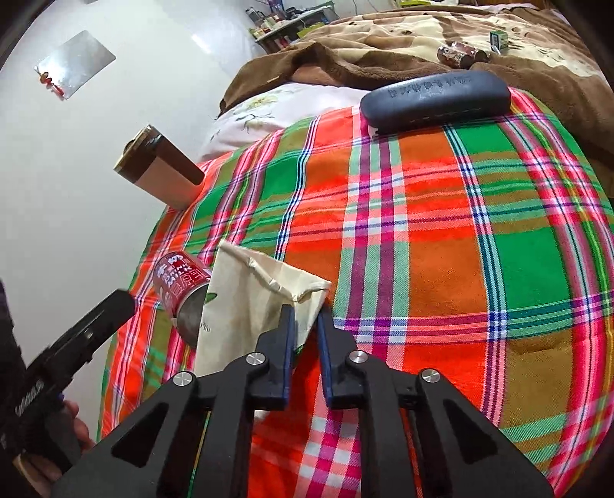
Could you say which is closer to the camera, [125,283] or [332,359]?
[332,359]

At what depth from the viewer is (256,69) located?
588mm

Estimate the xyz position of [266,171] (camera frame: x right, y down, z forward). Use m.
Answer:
(-0.035, -0.086, 0.235)

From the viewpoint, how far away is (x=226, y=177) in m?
0.28

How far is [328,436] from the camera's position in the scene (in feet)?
0.30

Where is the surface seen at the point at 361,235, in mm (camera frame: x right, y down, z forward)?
(37, -12, 141)

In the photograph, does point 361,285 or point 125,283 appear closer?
point 361,285

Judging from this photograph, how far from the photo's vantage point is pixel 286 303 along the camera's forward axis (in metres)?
0.12

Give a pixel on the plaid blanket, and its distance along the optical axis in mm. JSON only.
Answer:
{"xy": [441, 238], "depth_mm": 112}

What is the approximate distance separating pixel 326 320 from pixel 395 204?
85 mm

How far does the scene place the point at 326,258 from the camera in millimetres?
146

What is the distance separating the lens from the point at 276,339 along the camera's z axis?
0.09 metres

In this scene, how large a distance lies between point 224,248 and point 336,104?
0.40 m

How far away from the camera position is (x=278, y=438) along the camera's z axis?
0.10 metres

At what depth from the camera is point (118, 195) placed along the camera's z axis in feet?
2.75

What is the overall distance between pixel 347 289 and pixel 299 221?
6.8 cm

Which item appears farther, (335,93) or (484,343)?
(335,93)

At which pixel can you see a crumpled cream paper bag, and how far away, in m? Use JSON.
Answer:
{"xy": [250, 303], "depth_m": 0.124}

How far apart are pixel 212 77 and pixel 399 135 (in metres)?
1.65
